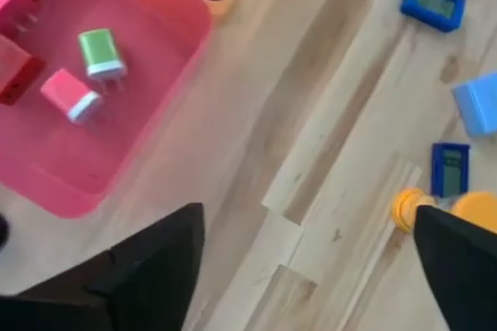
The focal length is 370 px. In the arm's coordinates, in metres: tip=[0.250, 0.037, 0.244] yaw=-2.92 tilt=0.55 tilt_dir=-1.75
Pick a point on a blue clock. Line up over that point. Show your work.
Blue clock: at (434, 6)
Going straight down, the gripper lands at: (226, 223)
Error right in the picture: about 0.204 m
Error up in the picture: about 0.219 m
Picture right, in the arm's axes = (cos(yaw), sin(yaw)) = (cos(-2.92), sin(-2.92)) = (-0.976, -0.220)
Picture up, in the arm's axes = (-sin(yaw), cos(yaw)) = (0.220, -0.976)
Move = error right * picture right + error up * picture up = 0.204 * (-0.976, -0.220) + 0.219 * (0.220, -0.976) = (-0.151, -0.259) m
Goal = tip + move = (0.250, 0.037) + (-0.151, -0.259) = (0.099, -0.222) m
Distance to move = sqrt((-0.151)^2 + (-0.259)^2) = 0.300 m
Lined up before moving (within 0.02 m)? 0.300 >= 0.02, so no
